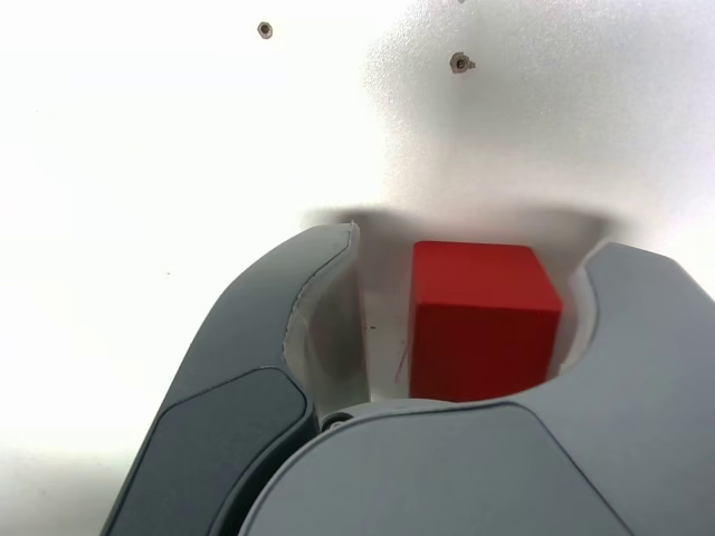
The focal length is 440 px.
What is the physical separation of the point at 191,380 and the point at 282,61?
9.9 centimetres

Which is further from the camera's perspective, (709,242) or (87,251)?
(87,251)

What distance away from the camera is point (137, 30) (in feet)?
0.429

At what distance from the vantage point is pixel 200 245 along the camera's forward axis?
6.47 inches

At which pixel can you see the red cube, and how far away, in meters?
(483, 318), 0.115 meters

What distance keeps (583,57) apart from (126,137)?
0.145m

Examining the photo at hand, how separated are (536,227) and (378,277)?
0.189 ft

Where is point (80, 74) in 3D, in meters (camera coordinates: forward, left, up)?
(0.138, 0.088, 0.062)

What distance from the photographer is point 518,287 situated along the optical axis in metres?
0.122

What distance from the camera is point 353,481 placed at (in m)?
0.054

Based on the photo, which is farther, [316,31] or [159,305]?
[159,305]

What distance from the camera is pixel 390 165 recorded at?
14.2cm

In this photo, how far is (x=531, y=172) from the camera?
0.452 ft

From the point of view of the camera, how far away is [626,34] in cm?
11.7

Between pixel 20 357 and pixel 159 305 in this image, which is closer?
pixel 159 305

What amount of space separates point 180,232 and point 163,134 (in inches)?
1.42

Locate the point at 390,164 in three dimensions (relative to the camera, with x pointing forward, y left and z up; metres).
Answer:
(0.142, -0.012, 0.034)

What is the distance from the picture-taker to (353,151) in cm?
14.1
